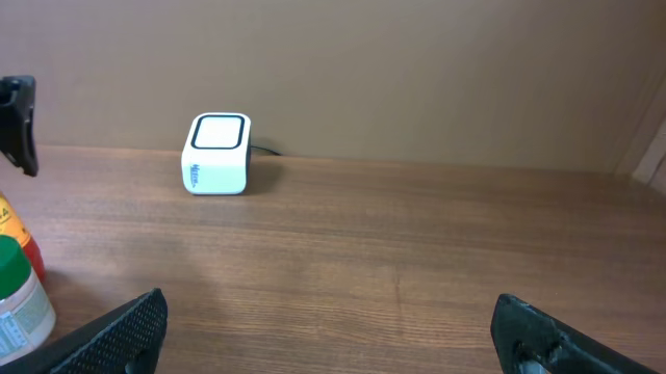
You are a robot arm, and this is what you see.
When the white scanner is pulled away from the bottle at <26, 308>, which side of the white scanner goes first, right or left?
Right
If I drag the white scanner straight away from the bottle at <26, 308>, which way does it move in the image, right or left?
Right
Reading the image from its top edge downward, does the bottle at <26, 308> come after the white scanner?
Yes
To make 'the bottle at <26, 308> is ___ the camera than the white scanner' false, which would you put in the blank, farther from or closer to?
Farther from
